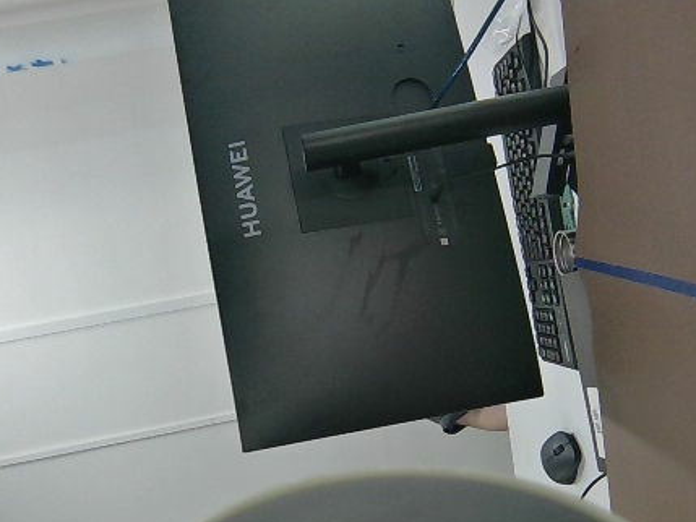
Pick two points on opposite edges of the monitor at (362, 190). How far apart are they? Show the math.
Real span ≈ 31.4 cm
Edges: (203, 218), (493, 168)
Span in the image = sqrt((493 - 203)^2 + (218 - 168)^2) = 294 px
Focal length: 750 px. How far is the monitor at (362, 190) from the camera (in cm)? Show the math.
Depth = focal length * real span / span in the image = 750 * 31.4 / 294 = 80.1 cm
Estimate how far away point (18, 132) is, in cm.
243.3
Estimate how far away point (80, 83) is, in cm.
242.7
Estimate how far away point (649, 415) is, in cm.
61.8
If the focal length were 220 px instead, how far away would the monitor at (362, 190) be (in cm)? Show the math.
Depth = focal length * real span / span in the image = 220 * 31.4 / 294 = 23.5 cm
